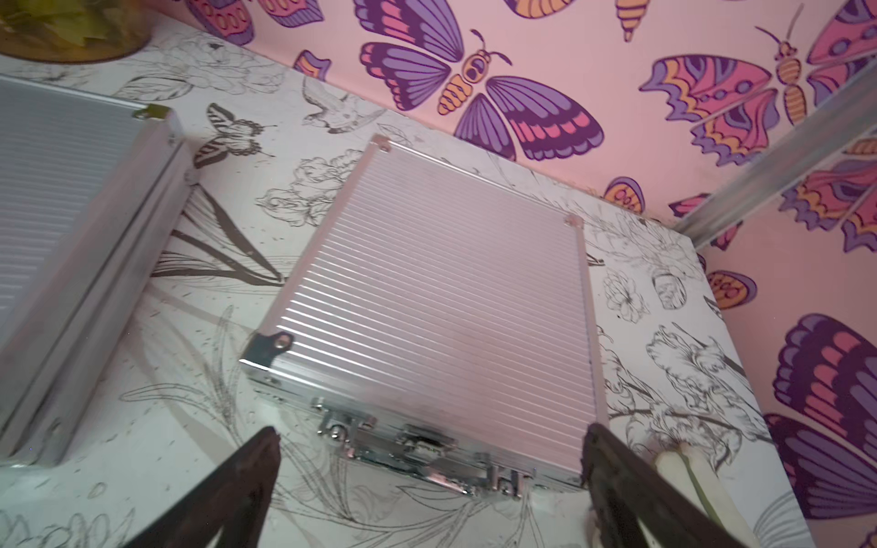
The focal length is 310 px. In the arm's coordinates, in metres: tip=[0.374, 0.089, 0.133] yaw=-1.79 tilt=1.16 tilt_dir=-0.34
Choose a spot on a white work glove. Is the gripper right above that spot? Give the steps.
White work glove: pixel (688, 479)
Spot straight below the gripper: (377, 489)
Error right in the image ≈ 0.231 m
Error up in the image ≈ 0.012 m
Image right, in the arm's axes = (cos(yaw), sin(yaw)) = (cos(-1.79), sin(-1.79)) = (-0.217, -0.976)
Image up, in the arm's axes = (-sin(yaw), cos(yaw)) = (0.976, -0.217)
Move = error right × image right + error up × image up = 0.231 × (-0.217, -0.976) + 0.012 × (0.976, -0.217) = (-0.038, -0.228) m
Goal = tip + move = (0.374, 0.089) + (-0.038, -0.228) = (0.336, -0.139) m
Distance to move = √((-0.038)² + (-0.228)²) = 0.231 m
Lined up (within 0.02 m)? 0.231 ≥ 0.02, so no
